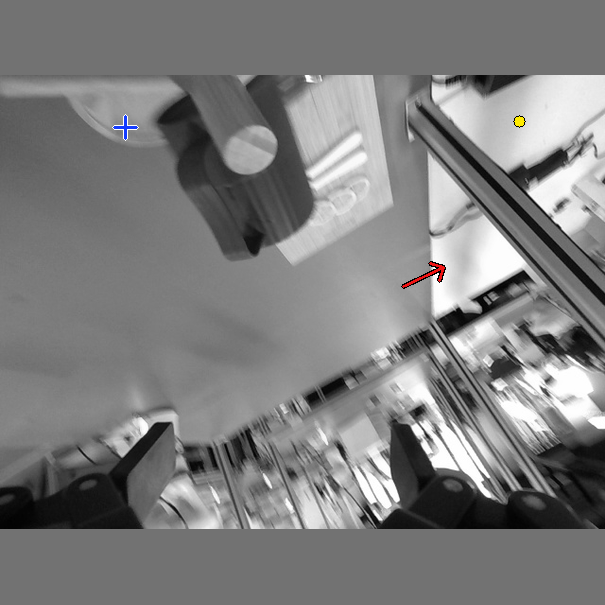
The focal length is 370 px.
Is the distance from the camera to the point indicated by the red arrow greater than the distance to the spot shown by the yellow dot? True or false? true
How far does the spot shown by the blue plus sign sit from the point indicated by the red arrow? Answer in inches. 40.2 in
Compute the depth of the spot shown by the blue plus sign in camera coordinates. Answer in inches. 15.8 in
